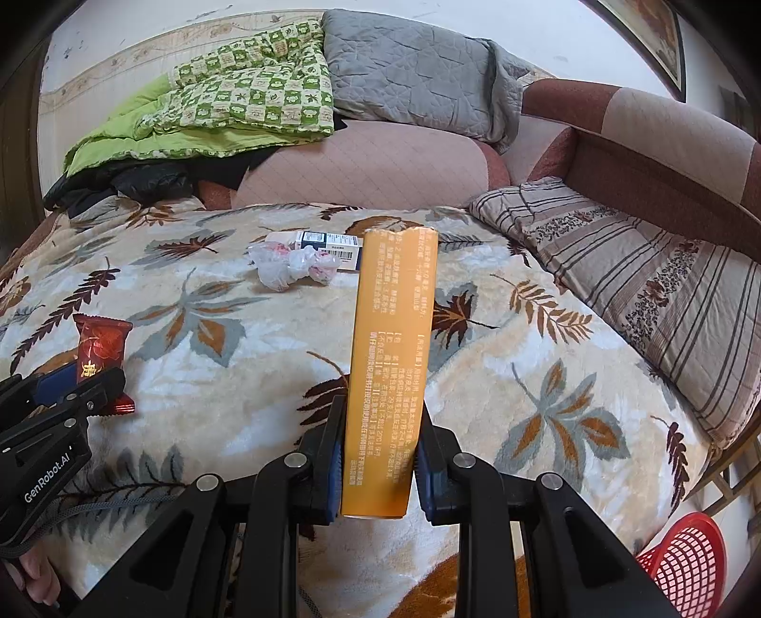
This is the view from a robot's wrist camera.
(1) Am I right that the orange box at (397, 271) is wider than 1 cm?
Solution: Yes.
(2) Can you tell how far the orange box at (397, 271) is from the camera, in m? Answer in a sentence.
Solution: The z-distance from the camera to the orange box at (397, 271) is 0.087 m.
